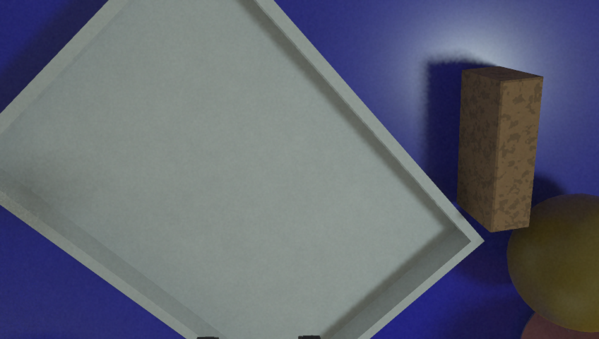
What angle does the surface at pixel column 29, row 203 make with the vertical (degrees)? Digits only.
0
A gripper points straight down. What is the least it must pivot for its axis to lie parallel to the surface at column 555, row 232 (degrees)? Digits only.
13
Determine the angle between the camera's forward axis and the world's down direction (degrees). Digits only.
21
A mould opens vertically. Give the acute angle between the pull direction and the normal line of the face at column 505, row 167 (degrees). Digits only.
0
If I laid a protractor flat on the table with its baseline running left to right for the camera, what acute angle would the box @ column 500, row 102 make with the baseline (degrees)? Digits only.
86
